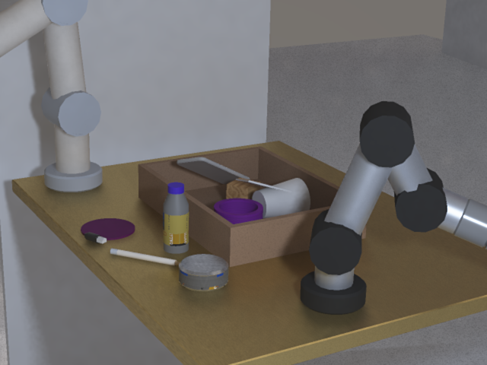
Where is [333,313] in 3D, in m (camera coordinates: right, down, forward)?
(0.144, 0.210, 1.509)

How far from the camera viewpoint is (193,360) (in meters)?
1.375

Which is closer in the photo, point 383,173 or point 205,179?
point 383,173

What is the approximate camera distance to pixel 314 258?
1492 millimetres

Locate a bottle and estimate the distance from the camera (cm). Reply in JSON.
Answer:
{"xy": [176, 220], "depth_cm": 170.9}

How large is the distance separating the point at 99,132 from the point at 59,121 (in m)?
0.299

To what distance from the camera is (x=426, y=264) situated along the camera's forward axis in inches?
67.40

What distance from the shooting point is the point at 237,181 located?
6.420 ft

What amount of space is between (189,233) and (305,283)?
341mm

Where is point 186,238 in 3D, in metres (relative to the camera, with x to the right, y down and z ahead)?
(-0.105, 0.103, 1.731)

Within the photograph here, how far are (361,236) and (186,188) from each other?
0.613m

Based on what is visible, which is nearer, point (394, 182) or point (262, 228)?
point (394, 182)

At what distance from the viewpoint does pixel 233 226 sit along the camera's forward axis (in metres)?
1.664

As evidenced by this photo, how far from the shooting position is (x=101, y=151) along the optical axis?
2.280 metres

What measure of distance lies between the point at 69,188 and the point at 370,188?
798mm

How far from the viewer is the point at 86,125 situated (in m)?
2.000

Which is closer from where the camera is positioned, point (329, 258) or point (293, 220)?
point (329, 258)

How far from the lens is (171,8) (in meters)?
2.260

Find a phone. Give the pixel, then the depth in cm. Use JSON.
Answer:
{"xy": [211, 169], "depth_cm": 194.9}
